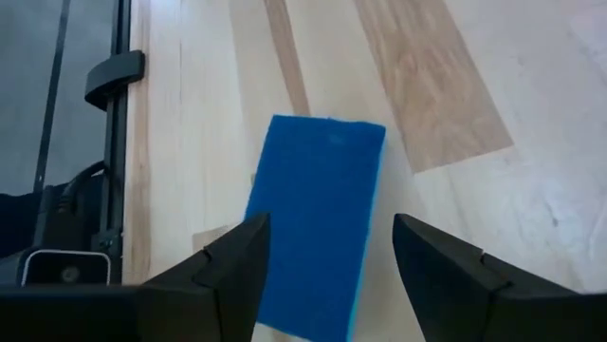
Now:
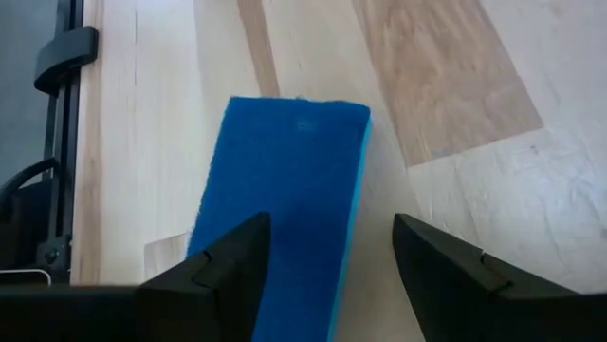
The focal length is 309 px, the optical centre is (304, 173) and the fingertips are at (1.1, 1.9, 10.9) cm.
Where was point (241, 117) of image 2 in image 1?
[282, 132]
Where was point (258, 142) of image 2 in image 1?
[296, 151]
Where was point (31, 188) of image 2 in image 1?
[91, 186]
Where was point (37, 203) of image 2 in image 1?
[94, 200]
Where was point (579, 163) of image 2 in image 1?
[538, 172]
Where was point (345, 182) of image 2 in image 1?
[366, 185]
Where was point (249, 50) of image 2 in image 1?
[284, 78]
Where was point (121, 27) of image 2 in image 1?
[166, 51]
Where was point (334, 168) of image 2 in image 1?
[358, 173]
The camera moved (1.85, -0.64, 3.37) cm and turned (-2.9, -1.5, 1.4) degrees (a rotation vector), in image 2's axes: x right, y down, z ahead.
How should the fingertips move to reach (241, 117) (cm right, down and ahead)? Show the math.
In image 1: (282, 132)
Lens distortion: small
Without the rotation = (282, 132) rotated by (2.9, 1.5, -1.4) degrees = (289, 116)
Shift in x = 289 - 241 = 48 px
Pixels from centre = 289 - 304 = -15 px
Depth = (focal length × move right - pixels from centre × move ahead) / shift = (309 × 1.85 - (-15) × 3.37) / 48 = (571.65 - (-50.55)) / 48 = 622.2 / 48 = 13.0 cm
Right of the camera = (x - centre x) × depth / focal length = (241 - 304) × 13.0 / 309 = -2.7 cm
Down from the camera = (y - centre y) × depth / focal length = (117 - 173) × 13.0 / 309 = -2.4 cm
From the fingertips = (right, down, depth) - fingertips = (-2.7, -2.4, 13.0) - (1.1, 1.9, 10.9) = (-3.8, -4.3, 2.1) cm
Would the fingertips close on that exact spot? no
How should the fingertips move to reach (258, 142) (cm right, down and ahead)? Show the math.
In image 1: (296, 151)
Lens distortion: small
Without the rotation = (296, 151) rotated by (2.9, 1.5, -1.4) degrees = (303, 135)
Shift in x = 303 - 258 = 45 px
Pixels from centre = 303 - 304 = -1 px
Depth = (focal length × move right - pixels from centre × move ahead) / shift = (309 × 1.85 - (-1) × 3.37) / 45 = (571.65 - (-3.37)) / 45 = 575.02 / 45 = 12.8 cm
Right of the camera = (x - centre x) × depth / focal length = (258 - 304) × 12.8 / 309 = -1.9 cm
Down from the camera = (y - centre y) × depth / focal length = (142 - 173) × 12.8 / 309 = -1.3 cm
From the fingertips = (right, down, depth) - fingertips = (-1.9, -1.3, 12.8) - (1.1, 1.9, 10.9) = (-3.0, -3.2, 1.9) cm
Would the fingertips close on that exact spot? no
